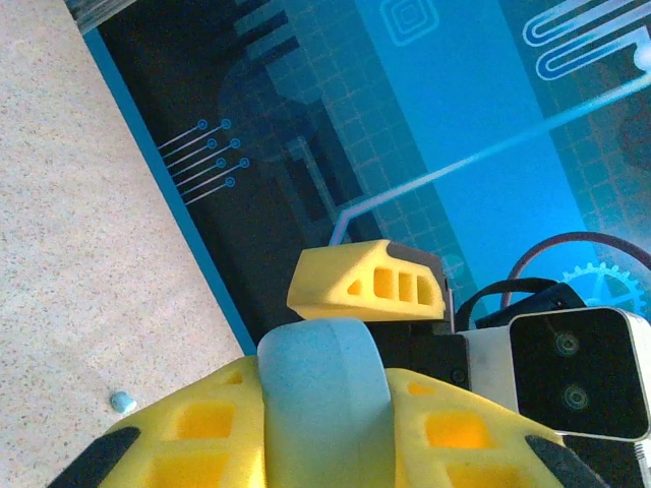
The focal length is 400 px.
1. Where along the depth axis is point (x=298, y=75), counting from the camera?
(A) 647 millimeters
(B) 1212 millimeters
(A) 647 millimeters
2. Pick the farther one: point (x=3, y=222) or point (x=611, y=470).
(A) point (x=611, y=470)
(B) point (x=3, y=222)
(B) point (x=3, y=222)
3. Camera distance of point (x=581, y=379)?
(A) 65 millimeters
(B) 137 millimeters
(B) 137 millimeters
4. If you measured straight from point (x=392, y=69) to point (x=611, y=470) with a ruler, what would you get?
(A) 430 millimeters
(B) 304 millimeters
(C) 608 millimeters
(C) 608 millimeters
